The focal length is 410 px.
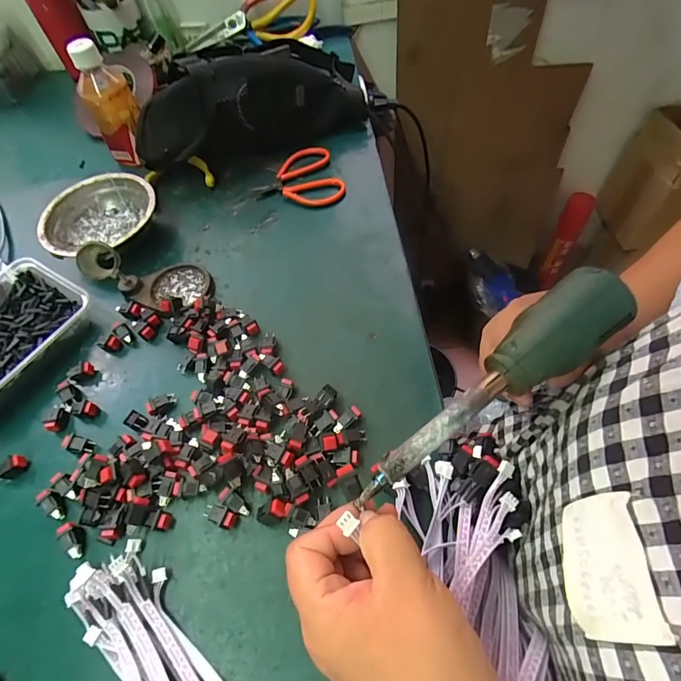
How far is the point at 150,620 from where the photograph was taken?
266 mm

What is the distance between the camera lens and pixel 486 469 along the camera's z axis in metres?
0.275

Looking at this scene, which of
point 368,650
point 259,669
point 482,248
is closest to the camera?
point 368,650

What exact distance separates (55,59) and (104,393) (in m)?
0.612

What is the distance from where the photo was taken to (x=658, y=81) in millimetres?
773

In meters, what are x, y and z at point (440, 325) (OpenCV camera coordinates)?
(0.283, -0.041, 1.169)

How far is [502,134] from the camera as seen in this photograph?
2.677ft

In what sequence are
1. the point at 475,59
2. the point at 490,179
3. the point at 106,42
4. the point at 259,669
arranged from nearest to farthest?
the point at 259,669 < the point at 106,42 < the point at 475,59 < the point at 490,179

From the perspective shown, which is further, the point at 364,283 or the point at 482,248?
the point at 482,248

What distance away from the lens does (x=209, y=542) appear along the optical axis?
0.299 m

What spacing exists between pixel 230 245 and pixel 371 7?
429 mm

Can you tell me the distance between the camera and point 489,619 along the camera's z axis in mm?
258

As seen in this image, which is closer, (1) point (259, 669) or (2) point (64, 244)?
(1) point (259, 669)

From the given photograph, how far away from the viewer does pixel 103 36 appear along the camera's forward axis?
1.954ft

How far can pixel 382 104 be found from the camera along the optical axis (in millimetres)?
655

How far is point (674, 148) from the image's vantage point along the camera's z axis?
76.8 cm

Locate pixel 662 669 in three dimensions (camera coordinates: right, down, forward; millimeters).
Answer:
(120, 123, 153)

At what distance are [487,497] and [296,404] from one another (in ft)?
0.520

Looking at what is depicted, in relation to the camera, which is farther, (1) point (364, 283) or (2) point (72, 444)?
(1) point (364, 283)

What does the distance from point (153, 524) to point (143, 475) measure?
37 mm

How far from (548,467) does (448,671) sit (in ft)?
0.451

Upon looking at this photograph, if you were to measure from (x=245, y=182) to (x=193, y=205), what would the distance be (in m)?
0.069

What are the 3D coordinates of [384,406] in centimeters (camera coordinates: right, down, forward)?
(3.7, 5.6, 34.6)
